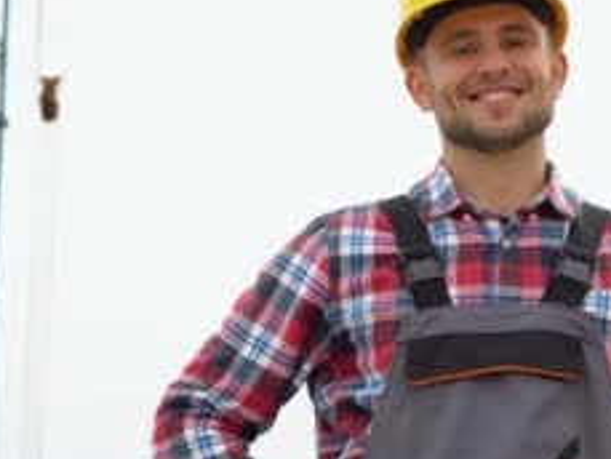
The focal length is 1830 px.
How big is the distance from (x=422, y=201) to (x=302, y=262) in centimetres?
17

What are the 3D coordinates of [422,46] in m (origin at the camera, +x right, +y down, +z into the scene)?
(0.15, -0.23, 2.29)

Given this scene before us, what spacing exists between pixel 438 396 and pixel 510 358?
0.09 meters

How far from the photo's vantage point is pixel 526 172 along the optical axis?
7.35 feet

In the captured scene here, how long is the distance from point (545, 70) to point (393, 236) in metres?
0.28

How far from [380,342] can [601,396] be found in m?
0.27

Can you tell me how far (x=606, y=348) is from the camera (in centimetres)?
213

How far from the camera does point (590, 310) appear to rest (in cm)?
213

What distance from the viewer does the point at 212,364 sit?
7.23 ft

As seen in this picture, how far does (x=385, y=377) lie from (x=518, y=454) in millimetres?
215

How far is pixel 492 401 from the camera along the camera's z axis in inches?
78.7

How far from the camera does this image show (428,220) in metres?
2.23

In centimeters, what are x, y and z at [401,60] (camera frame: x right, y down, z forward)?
(12, -22, 234)

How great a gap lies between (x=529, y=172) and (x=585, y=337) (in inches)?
10.6

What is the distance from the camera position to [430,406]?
2012 mm

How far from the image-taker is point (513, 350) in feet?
6.59

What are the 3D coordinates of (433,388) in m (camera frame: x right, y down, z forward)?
(0.14, 0.18, 2.02)

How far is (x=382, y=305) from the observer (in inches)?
85.0
